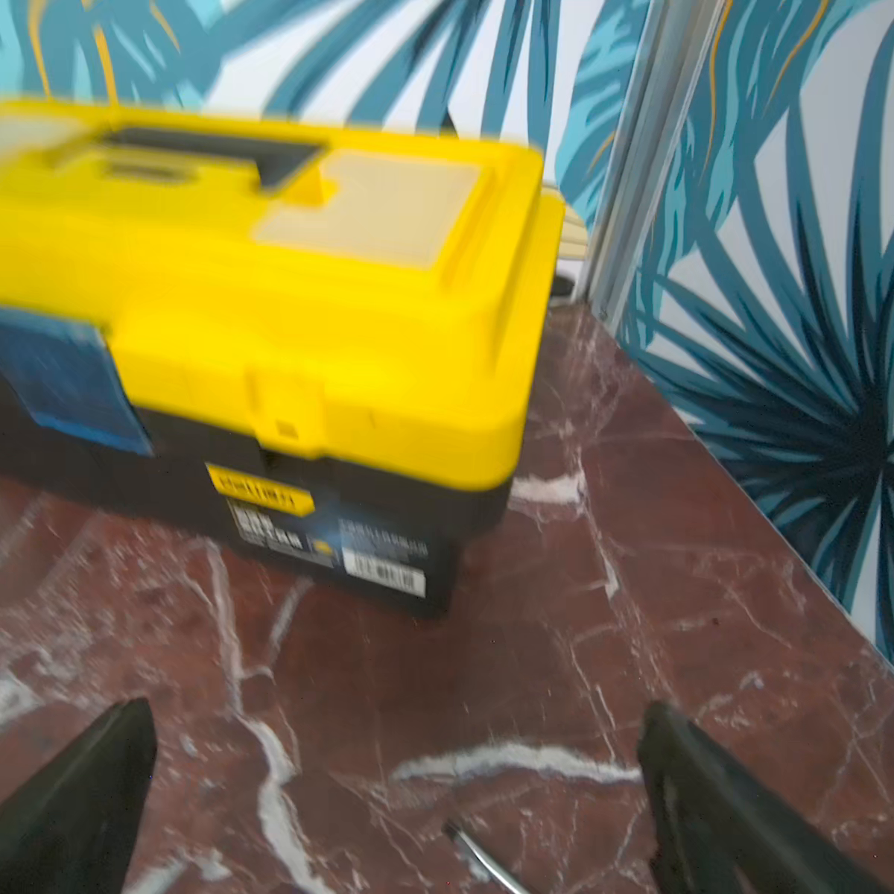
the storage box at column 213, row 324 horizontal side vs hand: left
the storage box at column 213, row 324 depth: 171 millimeters
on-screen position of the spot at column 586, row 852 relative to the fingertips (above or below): below
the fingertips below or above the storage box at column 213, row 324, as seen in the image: below
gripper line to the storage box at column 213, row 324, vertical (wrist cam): 44 millimeters up
